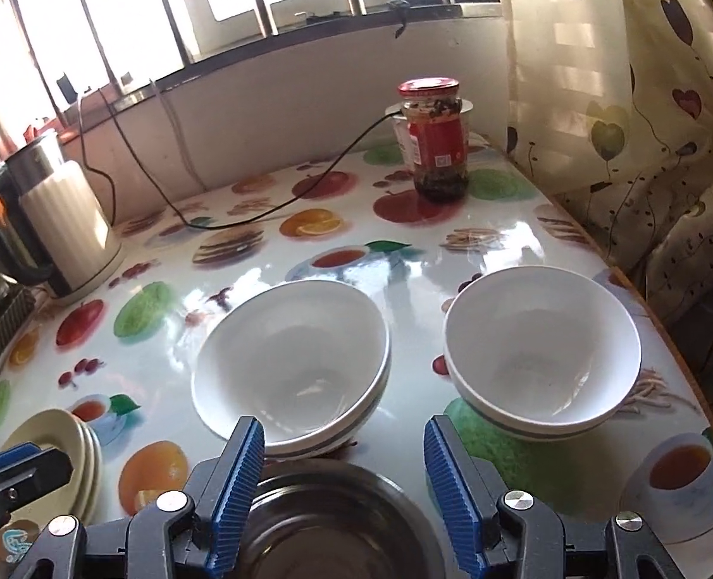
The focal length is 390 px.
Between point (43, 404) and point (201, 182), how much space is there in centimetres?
45.2

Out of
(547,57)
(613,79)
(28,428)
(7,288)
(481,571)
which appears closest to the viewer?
(481,571)

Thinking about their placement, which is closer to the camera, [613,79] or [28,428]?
[28,428]

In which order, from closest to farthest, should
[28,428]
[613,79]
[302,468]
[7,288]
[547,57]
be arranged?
[302,468]
[28,428]
[613,79]
[547,57]
[7,288]

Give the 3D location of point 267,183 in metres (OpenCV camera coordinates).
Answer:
(-0.139, -0.169, 0.587)

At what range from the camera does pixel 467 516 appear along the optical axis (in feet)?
0.227

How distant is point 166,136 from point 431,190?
0.456 m

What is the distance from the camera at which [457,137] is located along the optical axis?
0.386 m

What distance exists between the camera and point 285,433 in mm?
217

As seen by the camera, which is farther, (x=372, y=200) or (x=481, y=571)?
(x=372, y=200)

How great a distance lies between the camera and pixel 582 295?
0.204 m

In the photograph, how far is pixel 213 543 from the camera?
0.203 ft

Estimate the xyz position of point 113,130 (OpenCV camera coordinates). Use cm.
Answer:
(-42.0, -29.1, 54.6)

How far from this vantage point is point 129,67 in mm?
504

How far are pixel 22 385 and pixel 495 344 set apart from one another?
1.684 feet

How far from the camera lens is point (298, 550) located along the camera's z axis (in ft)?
0.560

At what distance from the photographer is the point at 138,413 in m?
0.274

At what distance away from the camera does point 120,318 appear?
15.26 inches

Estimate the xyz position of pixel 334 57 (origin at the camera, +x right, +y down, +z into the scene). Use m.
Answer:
(-0.029, -0.357, 0.519)

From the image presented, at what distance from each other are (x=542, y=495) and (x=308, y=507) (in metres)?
0.127

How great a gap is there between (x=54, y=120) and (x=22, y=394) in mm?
521

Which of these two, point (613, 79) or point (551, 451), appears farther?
point (613, 79)

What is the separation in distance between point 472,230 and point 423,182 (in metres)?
0.090
